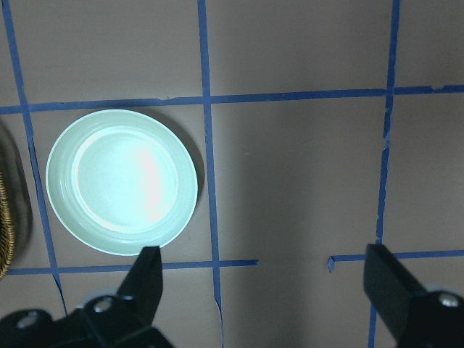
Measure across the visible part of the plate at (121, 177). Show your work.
Physical size ≈ 19.9 cm
Edges: (51, 203), (191, 159)
Size in the image = sqrt((191 - 51)^2 + (203 - 159)^2) = 147 px
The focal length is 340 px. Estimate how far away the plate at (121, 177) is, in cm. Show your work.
Depth = focal length * physical size / size in the image = 340 * 19.9 / 147 = 46.0 cm
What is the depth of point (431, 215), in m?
0.490
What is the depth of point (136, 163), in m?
0.460
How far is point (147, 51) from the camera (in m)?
0.429
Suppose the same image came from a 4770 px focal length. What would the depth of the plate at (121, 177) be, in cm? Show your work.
Depth = focal length * physical size / size in the image = 4770 * 19.9 / 147 = 645.7 cm
